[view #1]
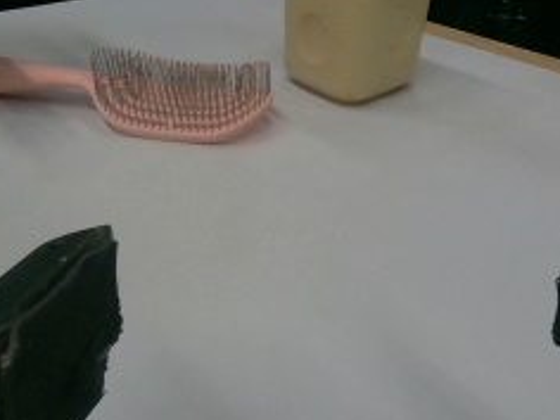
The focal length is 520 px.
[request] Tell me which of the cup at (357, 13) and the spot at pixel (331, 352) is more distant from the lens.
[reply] The cup at (357, 13).
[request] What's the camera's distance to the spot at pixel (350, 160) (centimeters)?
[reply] About 30.9 centimetres.
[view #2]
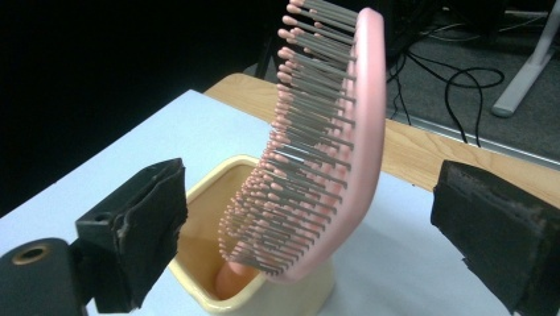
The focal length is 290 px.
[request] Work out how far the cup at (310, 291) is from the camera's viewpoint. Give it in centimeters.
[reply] About 18.3 centimetres.
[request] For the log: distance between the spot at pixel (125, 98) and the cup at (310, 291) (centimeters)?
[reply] About 114.3 centimetres.
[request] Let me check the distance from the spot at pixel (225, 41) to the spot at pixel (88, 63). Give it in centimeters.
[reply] About 56.3 centimetres.
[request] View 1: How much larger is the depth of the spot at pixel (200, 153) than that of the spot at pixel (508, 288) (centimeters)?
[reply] About 9.1 centimetres.
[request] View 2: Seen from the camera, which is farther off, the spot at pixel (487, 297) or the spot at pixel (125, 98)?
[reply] The spot at pixel (125, 98).
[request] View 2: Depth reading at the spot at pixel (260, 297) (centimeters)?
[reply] About 13.7 centimetres.
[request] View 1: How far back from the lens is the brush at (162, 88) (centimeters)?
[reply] About 34.2 centimetres.
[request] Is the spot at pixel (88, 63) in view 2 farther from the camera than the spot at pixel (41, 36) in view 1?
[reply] Yes.
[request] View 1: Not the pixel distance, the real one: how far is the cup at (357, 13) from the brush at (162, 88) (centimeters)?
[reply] About 13.4 centimetres.
